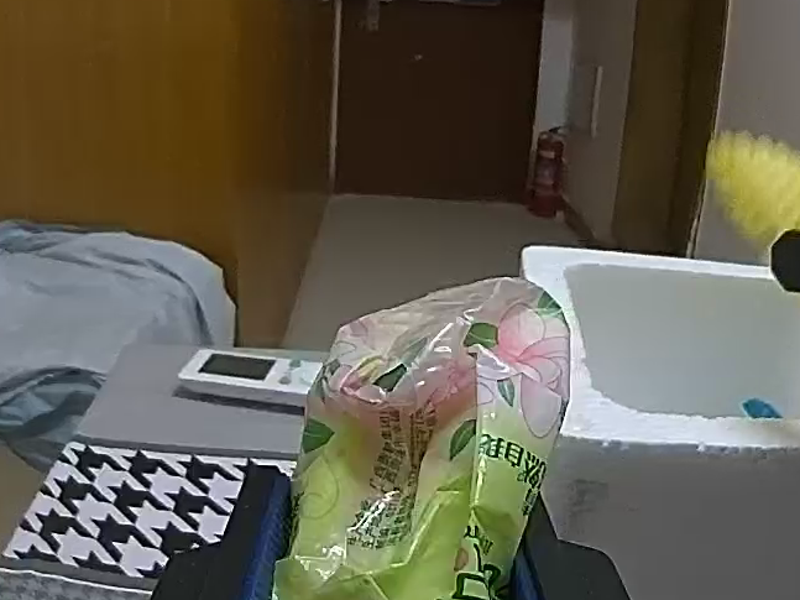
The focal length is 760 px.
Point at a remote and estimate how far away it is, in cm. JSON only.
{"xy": [250, 374], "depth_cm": 53.3}
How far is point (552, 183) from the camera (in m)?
3.792
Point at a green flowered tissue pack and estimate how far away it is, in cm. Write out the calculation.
Pixel: (416, 516)
Edge pixels: (291, 518), (513, 562)
Size in pixels = √((513 - 291)² + (562 - 518)²) = 226 px
Actual size ≈ 3.0 cm
Depth = focal length · actual size / size in pixels = 760 · 3.0 / 226 = 10.1 cm
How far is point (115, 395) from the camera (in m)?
0.522
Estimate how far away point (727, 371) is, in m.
0.348
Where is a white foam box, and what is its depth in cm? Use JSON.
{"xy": [763, 479], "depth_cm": 19.5}
